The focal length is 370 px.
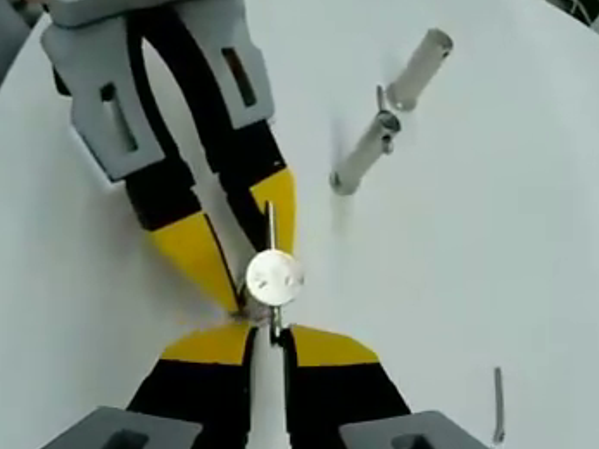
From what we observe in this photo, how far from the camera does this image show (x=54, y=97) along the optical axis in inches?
7.36

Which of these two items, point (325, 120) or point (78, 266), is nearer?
point (78, 266)

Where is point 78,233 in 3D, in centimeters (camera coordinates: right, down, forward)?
(-11.5, 0.9, 16.7)

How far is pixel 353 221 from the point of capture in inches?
8.25

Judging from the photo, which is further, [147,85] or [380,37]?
[380,37]

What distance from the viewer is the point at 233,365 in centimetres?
9.2

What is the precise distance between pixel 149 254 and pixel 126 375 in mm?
63

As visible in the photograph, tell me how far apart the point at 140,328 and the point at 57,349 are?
0.05 metres

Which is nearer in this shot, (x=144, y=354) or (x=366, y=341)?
(x=144, y=354)

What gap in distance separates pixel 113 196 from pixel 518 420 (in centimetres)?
29.5

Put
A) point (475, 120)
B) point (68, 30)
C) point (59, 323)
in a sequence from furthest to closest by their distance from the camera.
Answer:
point (475, 120) → point (59, 323) → point (68, 30)

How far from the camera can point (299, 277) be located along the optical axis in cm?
12.4

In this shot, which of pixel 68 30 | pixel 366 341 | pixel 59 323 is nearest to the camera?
pixel 68 30

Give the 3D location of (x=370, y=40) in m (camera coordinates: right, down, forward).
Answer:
(0.062, -0.149, 0.271)

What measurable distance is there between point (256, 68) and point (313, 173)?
0.09 meters

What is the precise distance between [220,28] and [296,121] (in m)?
0.10

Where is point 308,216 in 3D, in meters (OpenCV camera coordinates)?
(0.005, -0.004, 0.204)

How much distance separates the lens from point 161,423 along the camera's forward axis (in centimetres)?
5.8

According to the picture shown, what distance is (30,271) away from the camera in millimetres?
153

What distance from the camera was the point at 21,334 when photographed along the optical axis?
5.56 inches

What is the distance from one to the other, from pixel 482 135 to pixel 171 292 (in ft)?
0.83

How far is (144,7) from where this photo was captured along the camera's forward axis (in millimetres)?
108

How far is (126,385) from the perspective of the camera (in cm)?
15.0
